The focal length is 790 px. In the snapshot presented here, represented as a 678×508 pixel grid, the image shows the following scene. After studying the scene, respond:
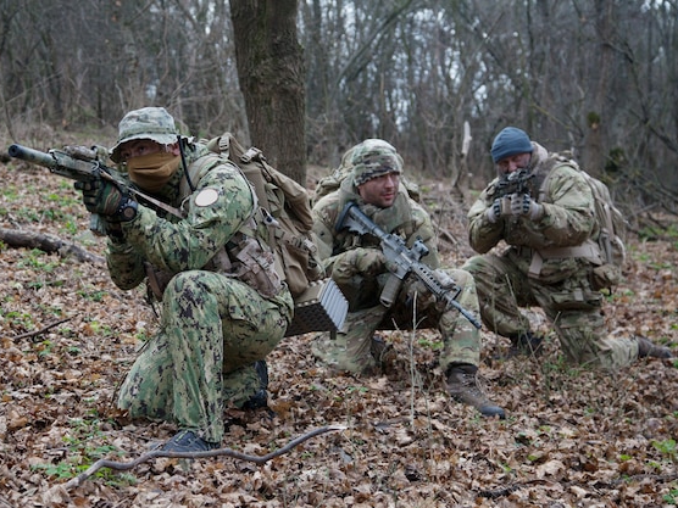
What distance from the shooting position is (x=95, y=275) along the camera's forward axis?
7220 millimetres

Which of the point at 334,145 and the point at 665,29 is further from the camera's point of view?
the point at 665,29

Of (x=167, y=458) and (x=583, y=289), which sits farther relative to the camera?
(x=583, y=289)

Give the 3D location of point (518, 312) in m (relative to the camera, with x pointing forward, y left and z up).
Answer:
(6.70, -1.52, -0.50)

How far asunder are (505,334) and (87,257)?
401cm

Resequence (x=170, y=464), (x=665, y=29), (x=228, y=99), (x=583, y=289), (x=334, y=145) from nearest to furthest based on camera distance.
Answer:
(x=170, y=464) → (x=583, y=289) → (x=228, y=99) → (x=334, y=145) → (x=665, y=29)

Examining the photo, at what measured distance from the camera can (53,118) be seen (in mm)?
15578

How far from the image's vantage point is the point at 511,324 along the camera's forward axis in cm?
679

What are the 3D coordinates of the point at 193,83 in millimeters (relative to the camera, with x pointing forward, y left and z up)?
(15956, 2960, 3467)

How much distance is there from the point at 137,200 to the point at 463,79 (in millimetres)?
12363

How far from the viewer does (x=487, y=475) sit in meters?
4.03

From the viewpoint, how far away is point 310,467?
3.86 m

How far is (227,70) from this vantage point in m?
14.7

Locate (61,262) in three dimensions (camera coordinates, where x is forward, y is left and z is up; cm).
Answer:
(735, 260, -8)

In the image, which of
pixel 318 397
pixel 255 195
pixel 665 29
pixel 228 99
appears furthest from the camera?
pixel 665 29

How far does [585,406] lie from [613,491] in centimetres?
169

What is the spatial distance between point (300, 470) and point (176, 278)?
1114 millimetres

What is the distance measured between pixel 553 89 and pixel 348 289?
19101 millimetres

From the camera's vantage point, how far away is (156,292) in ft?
14.3

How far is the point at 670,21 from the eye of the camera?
22555 mm

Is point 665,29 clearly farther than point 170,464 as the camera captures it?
Yes

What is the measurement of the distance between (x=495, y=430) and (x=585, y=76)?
19370 millimetres

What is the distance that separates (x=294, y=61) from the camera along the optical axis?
6534mm
